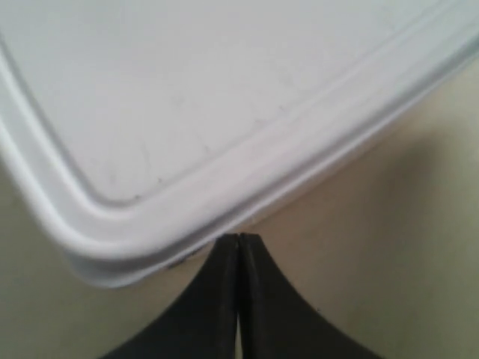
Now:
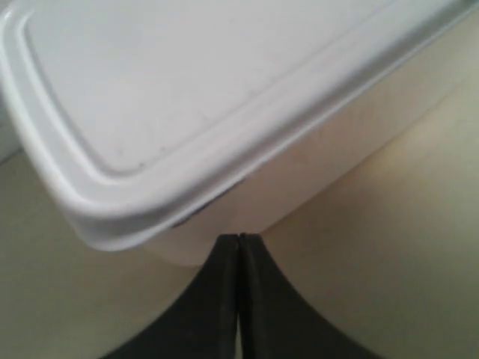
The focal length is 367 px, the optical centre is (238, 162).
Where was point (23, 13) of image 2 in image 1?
out of view
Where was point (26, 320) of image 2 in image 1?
out of view
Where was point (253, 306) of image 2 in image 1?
on the gripper
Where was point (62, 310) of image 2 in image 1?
out of view
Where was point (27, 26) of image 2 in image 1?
out of view
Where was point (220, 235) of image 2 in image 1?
on the gripper
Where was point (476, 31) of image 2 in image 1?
out of view
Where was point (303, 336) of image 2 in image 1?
on the gripper
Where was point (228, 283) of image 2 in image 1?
on the gripper
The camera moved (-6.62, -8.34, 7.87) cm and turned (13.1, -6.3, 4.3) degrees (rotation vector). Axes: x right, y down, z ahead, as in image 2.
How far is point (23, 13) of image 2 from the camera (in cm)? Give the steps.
In image 1: out of view, so can't triangulate
Estimated depth ≈ 15.2 cm
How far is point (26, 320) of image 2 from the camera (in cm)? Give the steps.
In image 1: out of view, so can't triangulate
Estimated depth ≈ 15.1 cm
